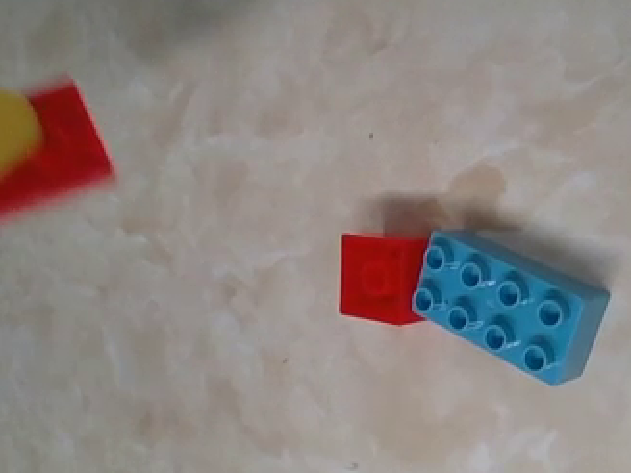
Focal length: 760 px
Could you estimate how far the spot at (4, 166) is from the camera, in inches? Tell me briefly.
Approximately 9.3 inches.
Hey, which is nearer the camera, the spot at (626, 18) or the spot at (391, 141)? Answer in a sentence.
I'd say the spot at (626, 18).
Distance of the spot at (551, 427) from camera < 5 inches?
No.
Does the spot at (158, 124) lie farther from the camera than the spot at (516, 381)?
Yes.
